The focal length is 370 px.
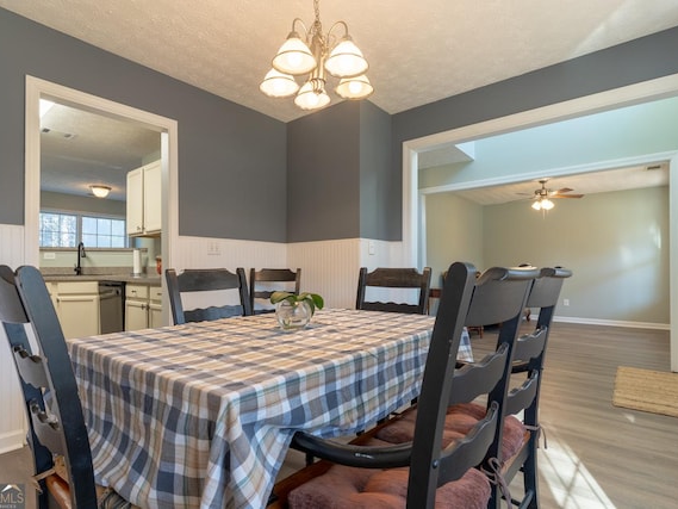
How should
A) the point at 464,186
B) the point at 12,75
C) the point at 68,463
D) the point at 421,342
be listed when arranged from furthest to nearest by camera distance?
the point at 464,186
the point at 12,75
the point at 421,342
the point at 68,463

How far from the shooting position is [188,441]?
70 centimetres

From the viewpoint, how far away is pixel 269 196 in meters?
3.56

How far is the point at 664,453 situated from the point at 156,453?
252cm

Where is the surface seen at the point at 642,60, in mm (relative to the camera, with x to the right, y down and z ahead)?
(1892, -1210, 2365)

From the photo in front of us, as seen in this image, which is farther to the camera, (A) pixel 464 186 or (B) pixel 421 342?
(A) pixel 464 186

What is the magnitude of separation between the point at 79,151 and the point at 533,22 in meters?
4.72

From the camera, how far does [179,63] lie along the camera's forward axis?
259cm

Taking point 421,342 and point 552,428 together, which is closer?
point 421,342

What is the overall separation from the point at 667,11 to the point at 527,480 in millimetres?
2578

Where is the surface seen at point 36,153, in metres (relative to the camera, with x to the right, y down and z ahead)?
(-1.77, -0.59, 2.15)

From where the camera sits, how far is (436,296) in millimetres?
3768

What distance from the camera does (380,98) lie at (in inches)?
125

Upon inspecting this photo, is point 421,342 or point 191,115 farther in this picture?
point 191,115

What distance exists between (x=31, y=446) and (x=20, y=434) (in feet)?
5.11

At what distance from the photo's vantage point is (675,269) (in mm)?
3849

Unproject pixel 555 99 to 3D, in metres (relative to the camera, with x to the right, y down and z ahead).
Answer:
(1.53, -1.09, 2.66)

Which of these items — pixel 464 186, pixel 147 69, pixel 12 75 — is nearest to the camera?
pixel 12 75

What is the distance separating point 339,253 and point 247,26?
1.80 metres

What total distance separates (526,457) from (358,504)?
769 millimetres

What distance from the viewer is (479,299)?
0.67 meters

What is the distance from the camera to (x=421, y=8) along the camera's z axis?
207cm

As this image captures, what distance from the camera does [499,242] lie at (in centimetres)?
809
